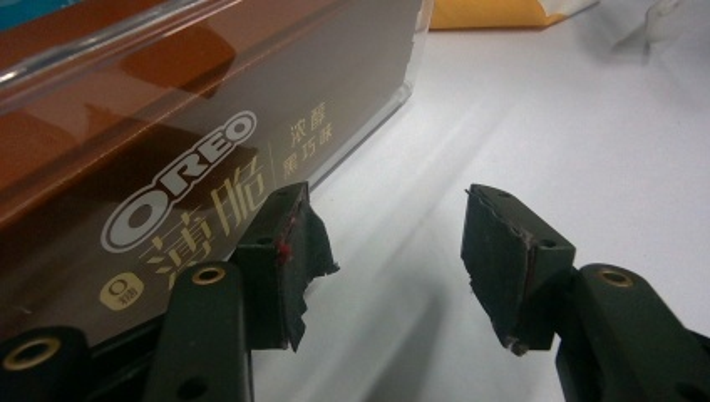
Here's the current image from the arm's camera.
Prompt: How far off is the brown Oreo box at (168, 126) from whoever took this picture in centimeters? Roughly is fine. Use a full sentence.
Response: Looking through the camera, the brown Oreo box at (168, 126) is about 7 cm away.

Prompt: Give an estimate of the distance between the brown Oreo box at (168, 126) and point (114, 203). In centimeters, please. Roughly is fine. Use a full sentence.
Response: distance from the brown Oreo box at (168, 126) to point (114, 203) is roughly 2 cm

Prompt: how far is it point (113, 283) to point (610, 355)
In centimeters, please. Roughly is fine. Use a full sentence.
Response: Point (113, 283) and point (610, 355) sit about 9 cm from each other.

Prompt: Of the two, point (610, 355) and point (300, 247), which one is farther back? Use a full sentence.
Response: Of point (610, 355) and point (300, 247), the one farther from the camera is point (300, 247).

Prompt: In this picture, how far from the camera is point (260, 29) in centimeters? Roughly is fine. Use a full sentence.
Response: Seen from the camera, point (260, 29) lies at a depth of 8 cm.

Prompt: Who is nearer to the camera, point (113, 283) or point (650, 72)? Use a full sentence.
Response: Comparing point (113, 283) with point (650, 72), the nearer to the camera is point (113, 283).

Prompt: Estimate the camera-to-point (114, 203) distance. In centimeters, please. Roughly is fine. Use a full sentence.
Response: From the lens, point (114, 203) is about 7 cm away.

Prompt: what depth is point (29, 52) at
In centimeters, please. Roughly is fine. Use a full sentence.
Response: The estimated depth of point (29, 52) from the camera is 7 cm.

